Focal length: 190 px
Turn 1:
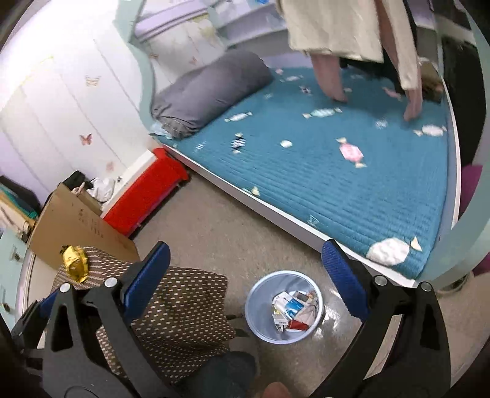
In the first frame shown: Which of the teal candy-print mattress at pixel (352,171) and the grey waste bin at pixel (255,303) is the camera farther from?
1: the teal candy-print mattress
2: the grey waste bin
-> 2
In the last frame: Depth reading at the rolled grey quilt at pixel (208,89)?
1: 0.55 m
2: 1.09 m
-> 2
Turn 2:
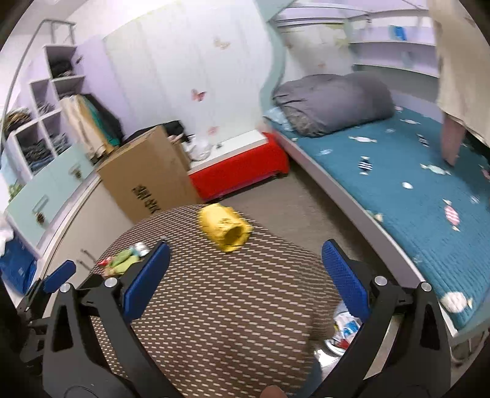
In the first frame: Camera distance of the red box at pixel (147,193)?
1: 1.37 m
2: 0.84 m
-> 1
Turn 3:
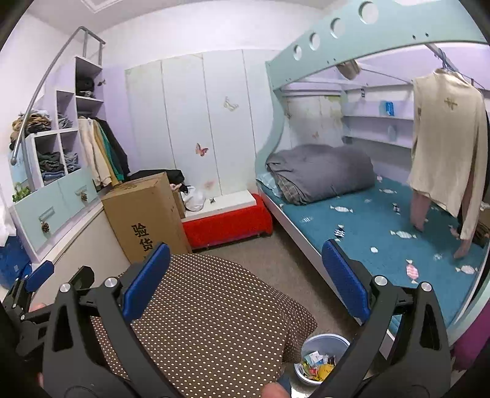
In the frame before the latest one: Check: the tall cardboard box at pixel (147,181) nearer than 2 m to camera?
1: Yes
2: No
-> 1
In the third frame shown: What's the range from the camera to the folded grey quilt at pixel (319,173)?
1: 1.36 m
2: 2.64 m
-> 1
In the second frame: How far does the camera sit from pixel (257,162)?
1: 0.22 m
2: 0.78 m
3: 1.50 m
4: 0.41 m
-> 3
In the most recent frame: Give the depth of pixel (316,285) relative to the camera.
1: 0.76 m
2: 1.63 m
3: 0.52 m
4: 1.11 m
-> 4
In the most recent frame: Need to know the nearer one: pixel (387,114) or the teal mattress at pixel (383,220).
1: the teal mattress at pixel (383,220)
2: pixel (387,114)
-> 1
